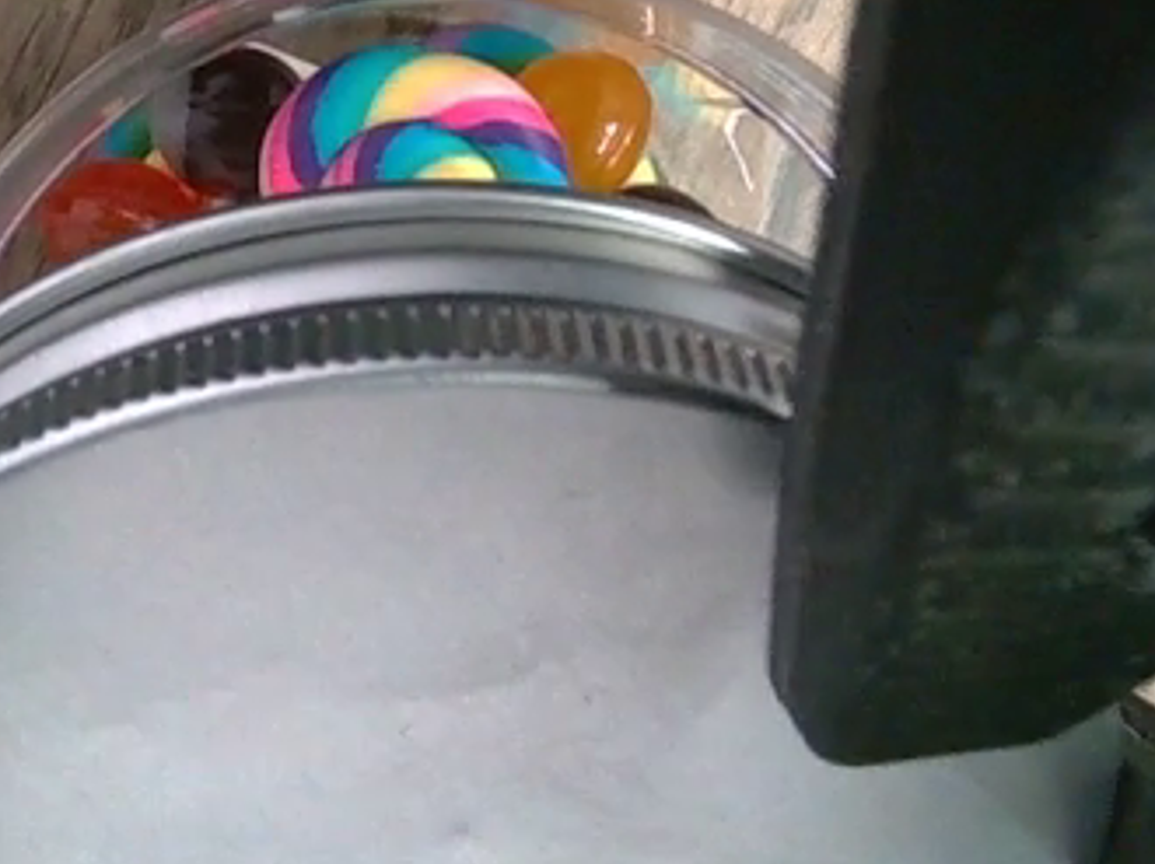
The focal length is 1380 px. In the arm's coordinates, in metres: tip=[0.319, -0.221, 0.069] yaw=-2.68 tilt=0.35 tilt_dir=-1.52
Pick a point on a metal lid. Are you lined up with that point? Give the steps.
Metal lid: at (267, 715)
Spot straight below the gripper: (436, 773)
Error right in the image ≈ -0.012 m
Error up in the image ≈ 0.016 m
Image right, in the arm's axes = (cos(yaw), sin(yaw)) = (cos(-2.68), sin(-2.68)) = (-0.895, -0.445)
Image up, in the arm's axes = (-sin(yaw), cos(yaw)) = (0.445, -0.895)
Move = error right × image right + error up × image up = -0.012 × (-0.895, -0.445) + 0.016 × (0.445, -0.895) = (0.018, -0.009) m
Target = tip + move = (0.319, -0.221) + (0.018, -0.009) = (0.337, -0.230) m
Distance to move = √(0.018² + (-0.009)²) = 0.02012 m
Lined up (within 0.02 m)? 0.02012 ≥ 0.02, so no
